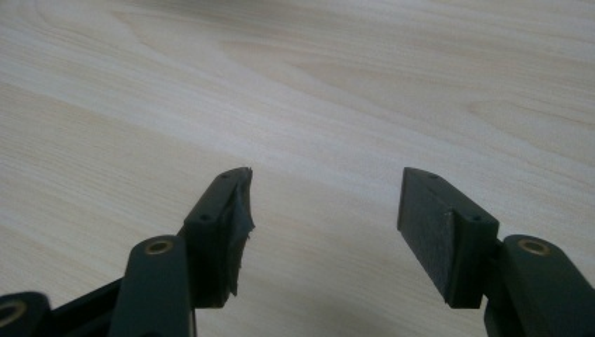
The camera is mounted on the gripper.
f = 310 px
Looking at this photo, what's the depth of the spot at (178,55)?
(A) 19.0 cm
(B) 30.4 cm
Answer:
A
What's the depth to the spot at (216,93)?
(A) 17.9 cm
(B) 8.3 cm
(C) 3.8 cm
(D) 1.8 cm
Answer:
A
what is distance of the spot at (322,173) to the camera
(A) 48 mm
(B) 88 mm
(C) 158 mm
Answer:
C
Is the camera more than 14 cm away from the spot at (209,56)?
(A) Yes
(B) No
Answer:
A
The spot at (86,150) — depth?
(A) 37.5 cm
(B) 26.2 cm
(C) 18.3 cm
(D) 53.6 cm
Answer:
C
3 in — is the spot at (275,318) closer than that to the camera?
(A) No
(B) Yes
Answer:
A
